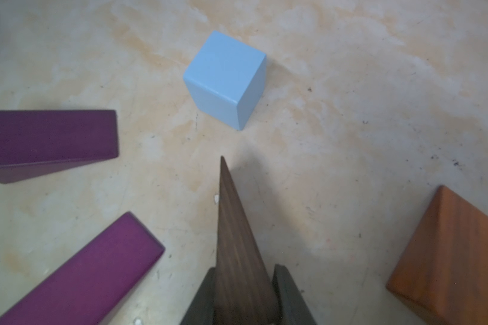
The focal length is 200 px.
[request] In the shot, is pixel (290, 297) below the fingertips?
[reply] yes
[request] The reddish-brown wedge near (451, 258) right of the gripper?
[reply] yes
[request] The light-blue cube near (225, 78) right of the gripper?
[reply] no
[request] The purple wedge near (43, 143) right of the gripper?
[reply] no
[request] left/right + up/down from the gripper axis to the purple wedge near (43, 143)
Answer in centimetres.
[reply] left 10.2 cm; up 4.9 cm
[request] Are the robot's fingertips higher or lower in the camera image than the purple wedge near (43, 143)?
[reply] lower
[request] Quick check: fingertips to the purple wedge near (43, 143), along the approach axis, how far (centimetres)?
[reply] 2.8 cm
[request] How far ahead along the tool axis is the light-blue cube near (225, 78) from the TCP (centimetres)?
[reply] 3.6 cm
